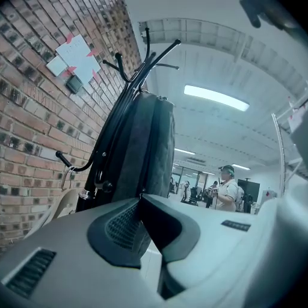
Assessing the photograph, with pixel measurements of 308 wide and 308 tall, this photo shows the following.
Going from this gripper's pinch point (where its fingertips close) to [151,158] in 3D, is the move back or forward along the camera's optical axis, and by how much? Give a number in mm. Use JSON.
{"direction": "forward", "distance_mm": 22}

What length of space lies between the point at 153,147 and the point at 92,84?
692 mm

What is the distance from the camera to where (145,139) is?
0.14 metres

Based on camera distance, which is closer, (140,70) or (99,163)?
(99,163)

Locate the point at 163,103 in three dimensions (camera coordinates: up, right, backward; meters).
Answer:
(0.097, 0.021, -0.165)

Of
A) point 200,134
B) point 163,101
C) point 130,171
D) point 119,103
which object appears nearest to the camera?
point 130,171

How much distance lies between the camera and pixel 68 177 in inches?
17.89

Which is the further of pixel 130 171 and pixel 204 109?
pixel 204 109

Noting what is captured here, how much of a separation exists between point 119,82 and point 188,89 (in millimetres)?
1090

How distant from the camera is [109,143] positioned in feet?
0.71

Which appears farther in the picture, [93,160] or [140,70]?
[140,70]

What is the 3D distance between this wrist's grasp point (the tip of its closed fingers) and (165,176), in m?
0.05

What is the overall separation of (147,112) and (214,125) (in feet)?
10.04

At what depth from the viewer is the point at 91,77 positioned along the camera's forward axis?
0.41 meters

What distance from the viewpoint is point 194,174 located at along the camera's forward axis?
183.23 inches

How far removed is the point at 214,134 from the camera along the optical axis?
2.86 meters

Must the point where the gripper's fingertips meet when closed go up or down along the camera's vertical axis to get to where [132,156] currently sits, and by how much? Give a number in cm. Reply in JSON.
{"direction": "up", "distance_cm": 4.9}

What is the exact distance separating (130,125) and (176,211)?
141 millimetres

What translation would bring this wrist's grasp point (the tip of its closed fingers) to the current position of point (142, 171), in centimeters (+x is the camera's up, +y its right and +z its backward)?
(2.7, -0.7, -1.6)

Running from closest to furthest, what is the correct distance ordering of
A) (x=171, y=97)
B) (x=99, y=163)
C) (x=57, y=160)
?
(x=99, y=163) < (x=57, y=160) < (x=171, y=97)

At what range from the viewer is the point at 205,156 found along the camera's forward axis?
4.65m

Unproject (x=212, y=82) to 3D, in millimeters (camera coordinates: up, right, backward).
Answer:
(1311, 1147, -1324)

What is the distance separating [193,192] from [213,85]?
164.53 inches

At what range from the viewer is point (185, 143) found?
4.21m

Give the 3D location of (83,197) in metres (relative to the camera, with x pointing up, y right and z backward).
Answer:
(-0.114, -0.175, -0.176)

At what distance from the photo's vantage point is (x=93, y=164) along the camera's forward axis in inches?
8.10

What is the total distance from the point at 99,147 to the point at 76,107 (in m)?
0.46
